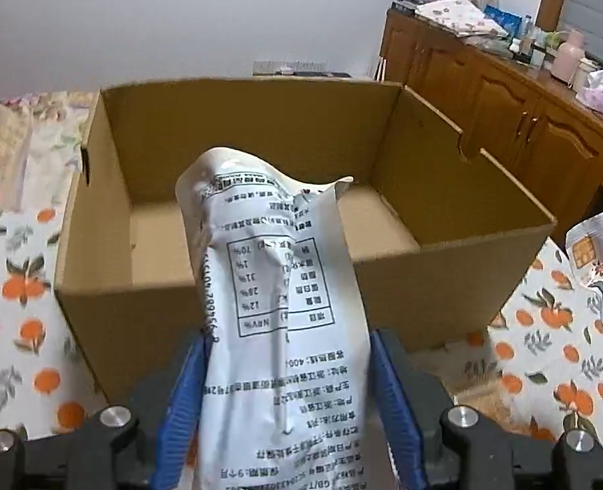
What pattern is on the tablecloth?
Orange fruits and leaves on white
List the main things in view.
White packet, cardboard box, patterned tablecloth, wooden cabinet, gripper fingers
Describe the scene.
A gripper with blue-lined fingers holds a white packet printed with dark text in front of an open, empty-looking cardboard box. The box sits on a table covered with a fruit-patterned cloth. Behind it are a pale wall and a brown wooden cabinet with assorted items on top.
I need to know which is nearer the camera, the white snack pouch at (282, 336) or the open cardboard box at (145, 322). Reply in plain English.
Of the white snack pouch at (282, 336) and the open cardboard box at (145, 322), the shallower in depth is the white snack pouch.
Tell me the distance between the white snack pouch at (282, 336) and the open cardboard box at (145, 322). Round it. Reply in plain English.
Straight-line distance, the white snack pouch at (282, 336) to the open cardboard box at (145, 322): 9 cm.
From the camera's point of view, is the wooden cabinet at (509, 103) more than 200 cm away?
No
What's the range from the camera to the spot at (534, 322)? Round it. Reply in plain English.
The distance between the camera and the spot at (534, 322) comes out to 34 cm.
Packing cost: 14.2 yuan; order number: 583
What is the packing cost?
The packing cost is 14.2 yuan.
